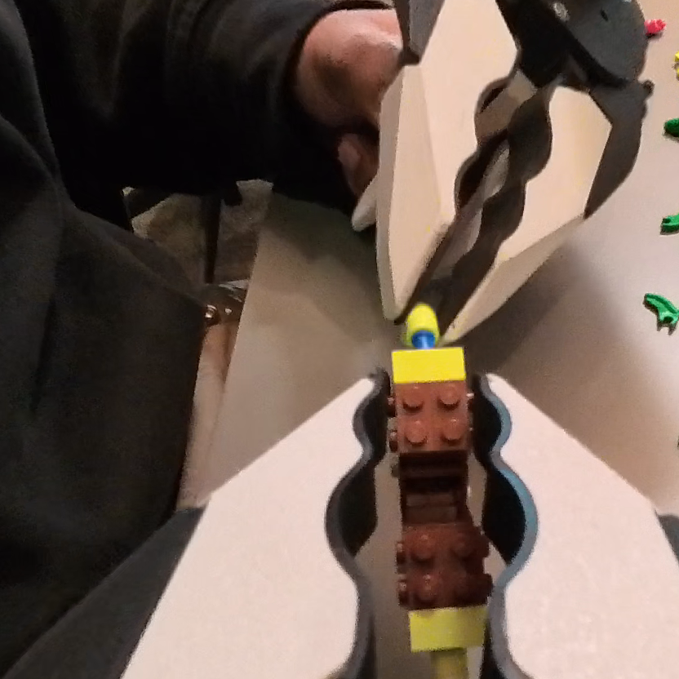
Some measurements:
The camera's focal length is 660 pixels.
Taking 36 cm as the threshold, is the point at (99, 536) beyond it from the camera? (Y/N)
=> N
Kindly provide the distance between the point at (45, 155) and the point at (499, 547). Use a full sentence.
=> The point at (45, 155) and the point at (499, 547) are 26.0 cm apart.
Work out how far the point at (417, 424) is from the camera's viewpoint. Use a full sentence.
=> From the viewpoint of this photo, the point at (417, 424) is 13.7 cm away.
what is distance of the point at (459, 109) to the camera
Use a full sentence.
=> The range from the camera to the point at (459, 109) is 17.7 cm.
